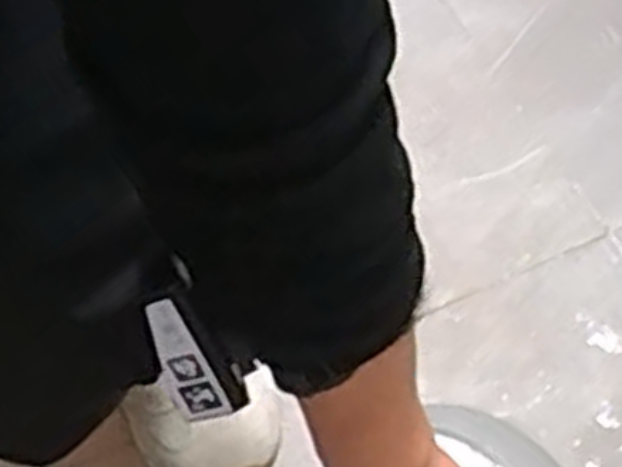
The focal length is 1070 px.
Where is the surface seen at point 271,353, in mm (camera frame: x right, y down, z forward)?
(-15, 48, 445)

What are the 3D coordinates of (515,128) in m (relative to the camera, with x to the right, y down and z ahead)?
(0.184, -0.093, 0.947)

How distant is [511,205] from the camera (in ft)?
2.923

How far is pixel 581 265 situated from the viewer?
87.0 cm

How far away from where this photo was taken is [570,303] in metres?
0.845

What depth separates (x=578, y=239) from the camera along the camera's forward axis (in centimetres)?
88.4

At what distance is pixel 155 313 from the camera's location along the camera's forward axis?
443mm

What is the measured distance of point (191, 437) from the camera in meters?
0.771

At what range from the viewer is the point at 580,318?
838 millimetres

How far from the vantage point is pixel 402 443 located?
51.5cm

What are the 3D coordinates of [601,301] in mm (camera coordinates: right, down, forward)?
(231, 55, 845)

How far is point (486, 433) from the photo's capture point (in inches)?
25.24
